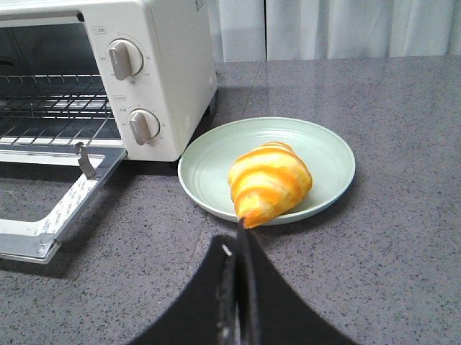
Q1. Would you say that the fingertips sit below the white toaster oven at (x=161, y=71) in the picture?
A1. Yes

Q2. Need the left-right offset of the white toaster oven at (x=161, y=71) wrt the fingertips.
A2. Left: 7.1 cm

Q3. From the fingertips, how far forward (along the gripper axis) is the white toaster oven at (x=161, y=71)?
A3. 26.6 cm

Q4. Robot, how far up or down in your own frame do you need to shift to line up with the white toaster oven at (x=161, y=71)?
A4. Up: 3.3 cm

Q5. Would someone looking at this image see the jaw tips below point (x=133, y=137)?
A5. Yes

